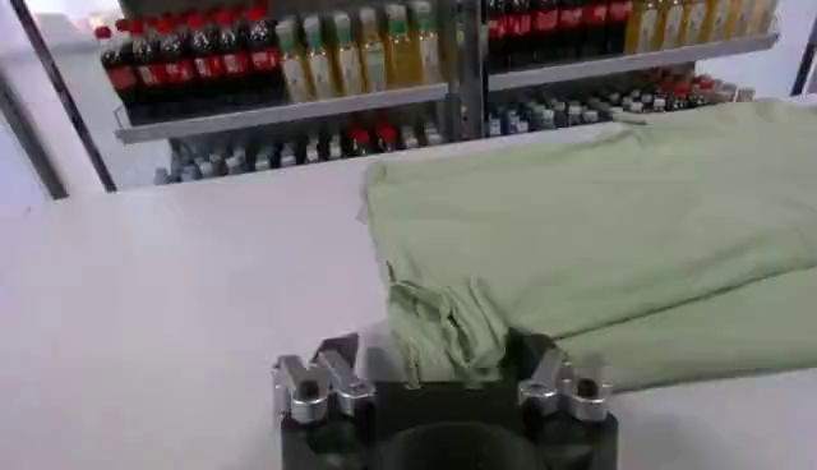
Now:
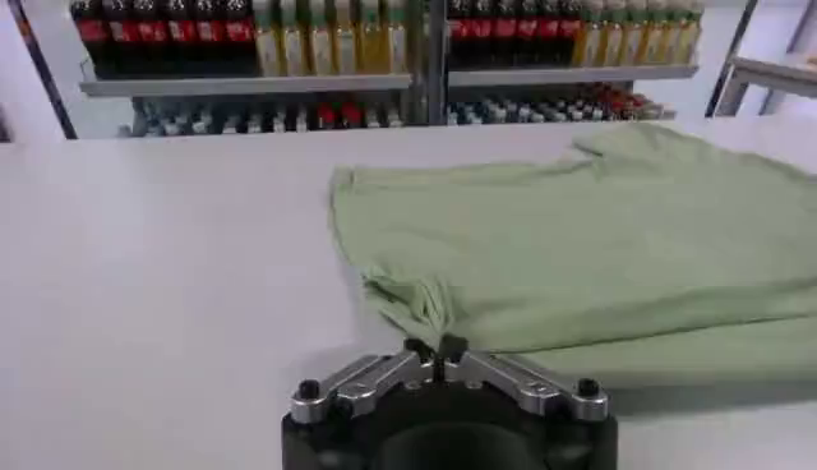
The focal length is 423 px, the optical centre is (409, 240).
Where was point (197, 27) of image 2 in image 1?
[222, 60]
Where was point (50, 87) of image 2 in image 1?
[86, 138]
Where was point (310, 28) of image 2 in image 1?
[337, 47]
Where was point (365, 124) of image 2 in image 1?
[402, 142]
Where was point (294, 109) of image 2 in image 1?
[326, 133]
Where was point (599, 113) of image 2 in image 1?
[660, 101]
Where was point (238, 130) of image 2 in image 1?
[271, 161]
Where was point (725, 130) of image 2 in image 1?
out of view
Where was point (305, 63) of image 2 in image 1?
[334, 84]
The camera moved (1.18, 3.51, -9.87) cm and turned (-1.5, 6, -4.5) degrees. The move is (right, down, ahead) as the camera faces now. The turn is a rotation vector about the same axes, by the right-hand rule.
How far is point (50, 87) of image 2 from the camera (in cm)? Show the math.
Same point in image 1: (86, 138)
Lens distortion: small
With the camera's turn undone = (86, 138) rotated by (1.5, -6, 4.5) degrees = (17, 87)
Parallax in x = 17 - 50 = -33 px
Pixels from centre = 17 - 409 = -392 px
Depth = (focal length * move right - pixels from centre * move ahead) / parallax = (423 * 1.18 - (-392) * (-9.87)) / (-33) = (499.14 - 3869.04) / (-33) = -3369.9 / (-33) = 102.1 cm
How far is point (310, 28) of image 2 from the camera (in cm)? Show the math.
Same point in image 1: (337, 47)
Lens distortion: small
With the camera's turn undone = (337, 47) rotated by (1.5, -6, 4.5) degrees = (306, 22)
Parallax in y = 22 - 28 = -6 px, too small to triangulate
Depth ≈ 116.9 cm
